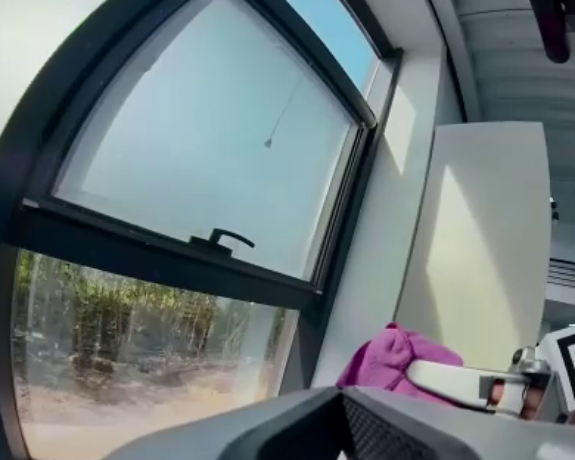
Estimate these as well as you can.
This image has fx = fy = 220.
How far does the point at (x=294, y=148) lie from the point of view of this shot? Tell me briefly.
77.8 centimetres from the camera.
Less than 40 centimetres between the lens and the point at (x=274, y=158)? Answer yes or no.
No.
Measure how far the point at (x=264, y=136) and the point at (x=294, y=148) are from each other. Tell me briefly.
roughly 12.0 centimetres
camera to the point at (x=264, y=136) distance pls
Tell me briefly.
Somewhere near 70.2 centimetres.
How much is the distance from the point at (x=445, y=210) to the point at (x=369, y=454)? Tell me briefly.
About 77.7 centimetres apart.
